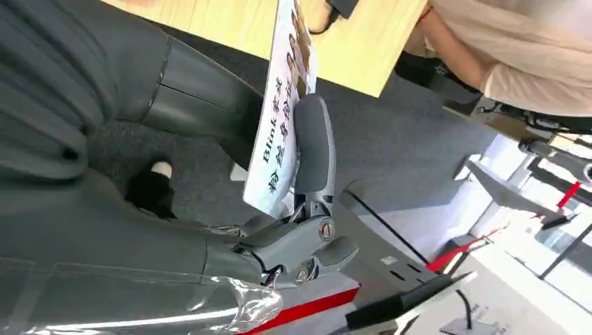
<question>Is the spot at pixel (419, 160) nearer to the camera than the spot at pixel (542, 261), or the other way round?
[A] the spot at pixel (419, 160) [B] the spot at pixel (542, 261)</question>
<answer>A</answer>
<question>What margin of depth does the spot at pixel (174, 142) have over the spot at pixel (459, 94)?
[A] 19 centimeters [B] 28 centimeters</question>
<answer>B</answer>
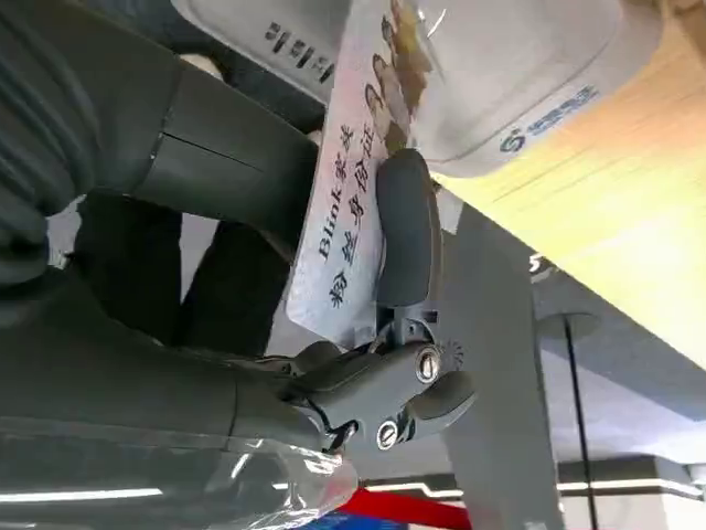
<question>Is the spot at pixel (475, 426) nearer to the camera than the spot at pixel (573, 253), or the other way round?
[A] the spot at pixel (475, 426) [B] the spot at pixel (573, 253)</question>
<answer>B</answer>
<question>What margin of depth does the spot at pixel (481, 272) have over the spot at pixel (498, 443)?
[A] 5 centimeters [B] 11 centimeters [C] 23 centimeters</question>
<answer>C</answer>
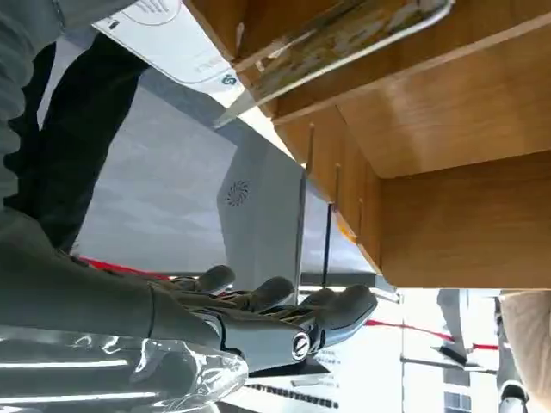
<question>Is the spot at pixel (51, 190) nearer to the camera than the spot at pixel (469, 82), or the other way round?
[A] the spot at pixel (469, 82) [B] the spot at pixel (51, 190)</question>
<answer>A</answer>
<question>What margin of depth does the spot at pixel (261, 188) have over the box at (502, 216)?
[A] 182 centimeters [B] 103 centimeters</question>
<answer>B</answer>
